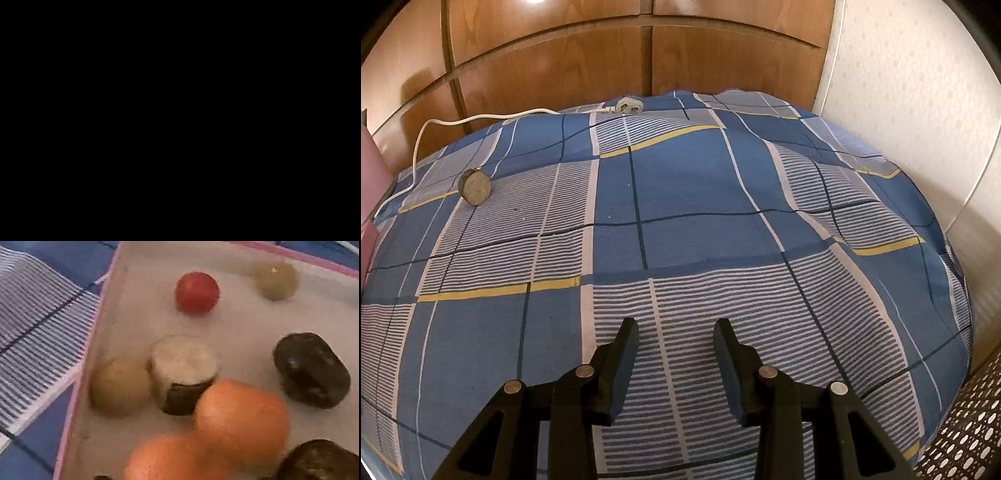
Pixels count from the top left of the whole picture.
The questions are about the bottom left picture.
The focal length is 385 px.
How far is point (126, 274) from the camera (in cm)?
24.0
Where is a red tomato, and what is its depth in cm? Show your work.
Pixel: (196, 292)
Edges: (174, 294), (219, 294)
Size in the image = 219 - 174 = 45 px
Actual size: about 2.7 cm
Distance from the camera = focal length * actual size / size in the image = 385 * 2.7 / 45 = 23.1 cm
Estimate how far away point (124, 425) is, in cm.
17.7
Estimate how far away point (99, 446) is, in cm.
16.8
